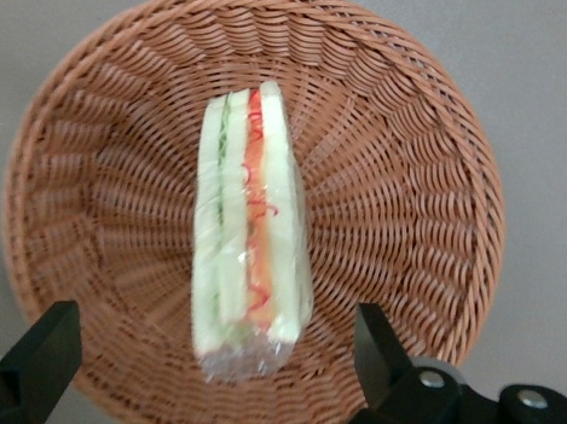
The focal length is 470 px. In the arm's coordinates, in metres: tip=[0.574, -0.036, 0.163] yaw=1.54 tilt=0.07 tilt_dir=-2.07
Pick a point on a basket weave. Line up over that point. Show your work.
Basket weave: at (401, 183)
Where the gripper would land: (235, 260)
Gap right in the image ≈ 0.099 m
Gap up in the image ≈ 0.017 m
Image right, in the arm's axes = (cos(yaw), sin(yaw)) = (cos(1.54), sin(1.54)) = (0.031, 1.000)
Image up, in the arm's axes = (-sin(yaw), cos(yaw)) = (-1.000, 0.031)
Move = gap right × image right + gap up × image up = 0.099 × (0.031, 1.000) + 0.017 × (-1.000, 0.031) = (-0.014, 0.100) m
Goal = tip + move = (0.574, -0.036) + (-0.014, 0.100) = (0.560, 0.064) m
Distance to move = √((-0.014)² + 0.100²) = 0.101 m
Lined up already (within 0.02 m)? 0.101 ≥ 0.02, so no
